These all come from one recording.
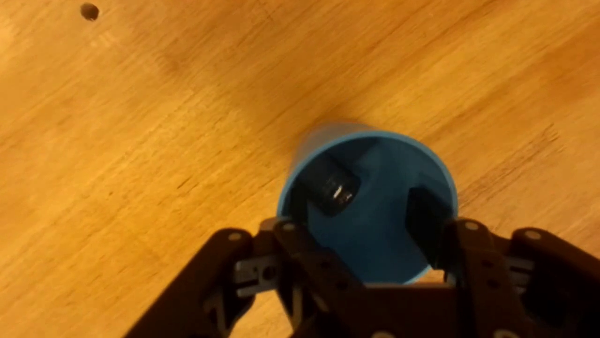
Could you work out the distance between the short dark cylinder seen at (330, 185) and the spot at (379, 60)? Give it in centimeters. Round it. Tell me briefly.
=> That's roughly 8 cm.
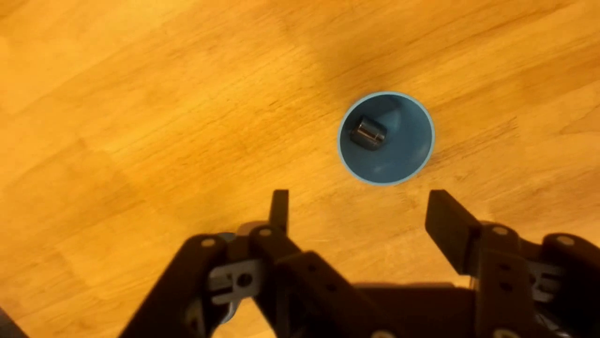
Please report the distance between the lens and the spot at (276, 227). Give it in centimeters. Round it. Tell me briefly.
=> The depth is 12 cm.
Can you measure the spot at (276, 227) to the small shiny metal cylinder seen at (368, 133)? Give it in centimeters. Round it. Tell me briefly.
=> Somewhere around 23 cm.
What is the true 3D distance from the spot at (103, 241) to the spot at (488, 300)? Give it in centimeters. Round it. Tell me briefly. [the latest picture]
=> 48 cm
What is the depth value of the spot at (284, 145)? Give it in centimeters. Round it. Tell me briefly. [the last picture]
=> 38 cm.
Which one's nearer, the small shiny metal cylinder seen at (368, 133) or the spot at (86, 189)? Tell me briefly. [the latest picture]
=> It's the small shiny metal cylinder seen at (368, 133).
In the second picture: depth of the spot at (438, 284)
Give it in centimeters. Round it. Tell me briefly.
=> Looks like 42 cm.
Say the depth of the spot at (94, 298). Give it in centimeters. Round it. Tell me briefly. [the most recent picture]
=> Maybe 49 cm.
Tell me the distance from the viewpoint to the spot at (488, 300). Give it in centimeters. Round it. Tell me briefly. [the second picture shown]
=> Looks like 8 cm.
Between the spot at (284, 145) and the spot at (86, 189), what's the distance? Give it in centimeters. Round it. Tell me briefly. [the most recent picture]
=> The distance is about 25 cm.
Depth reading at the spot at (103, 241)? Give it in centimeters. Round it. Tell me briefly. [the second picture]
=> 45 cm or so.
